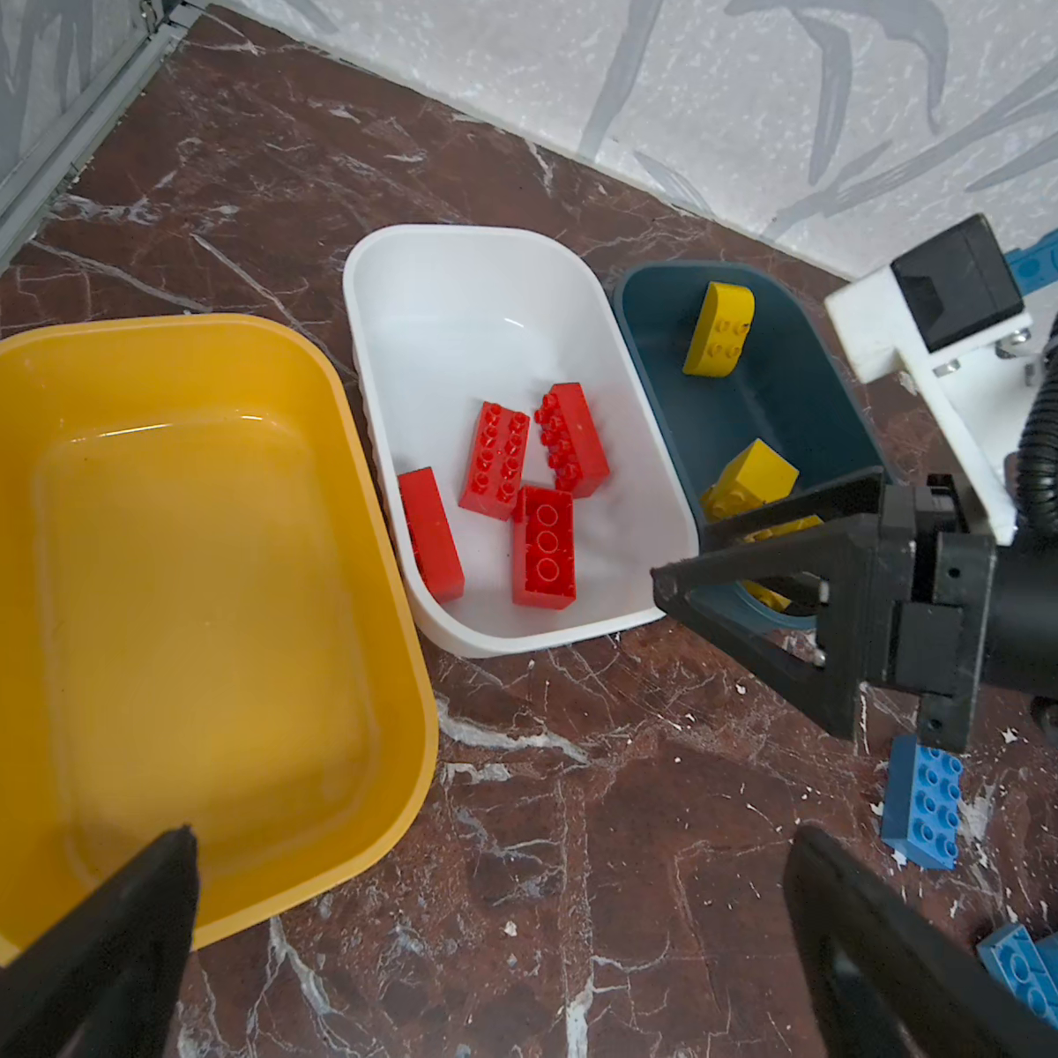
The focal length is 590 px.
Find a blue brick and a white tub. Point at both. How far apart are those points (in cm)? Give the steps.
Blue brick: at (920, 806), depth ≈ 34.7 cm
White tub: at (479, 314), depth ≈ 41.4 cm
Offset across the image ≈ 39.1 cm
Depth offset = 41.4 - 34.7 = 6.7 cm
Total distance = √(offset across the image² + depth offset²) = √(39.1² + 6.7²) = 39.7 cm
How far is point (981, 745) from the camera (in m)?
0.41
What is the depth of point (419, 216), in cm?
45.2
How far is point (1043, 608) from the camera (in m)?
0.18
